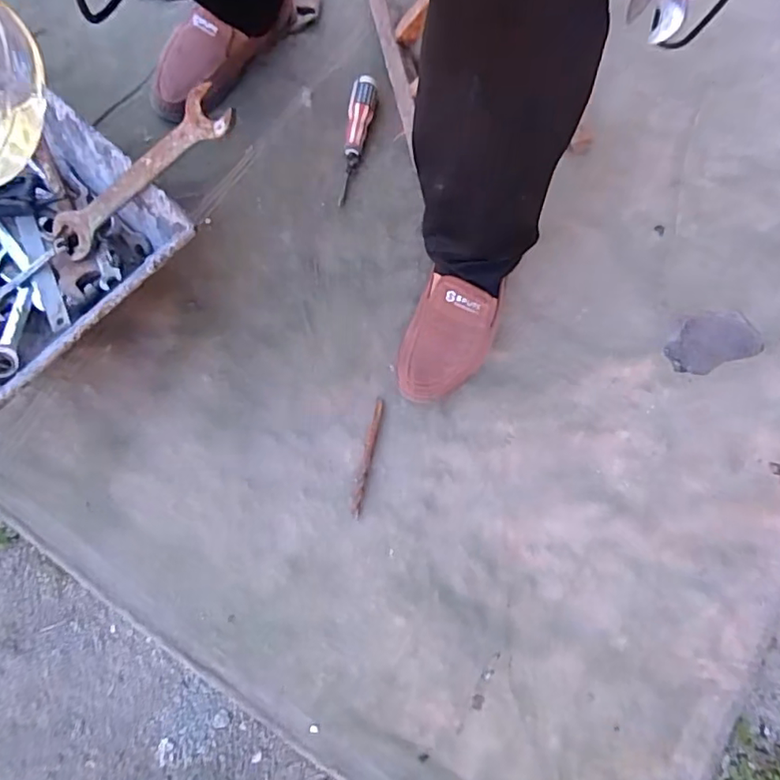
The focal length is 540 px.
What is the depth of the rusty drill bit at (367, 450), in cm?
64.1
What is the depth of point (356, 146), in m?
0.73
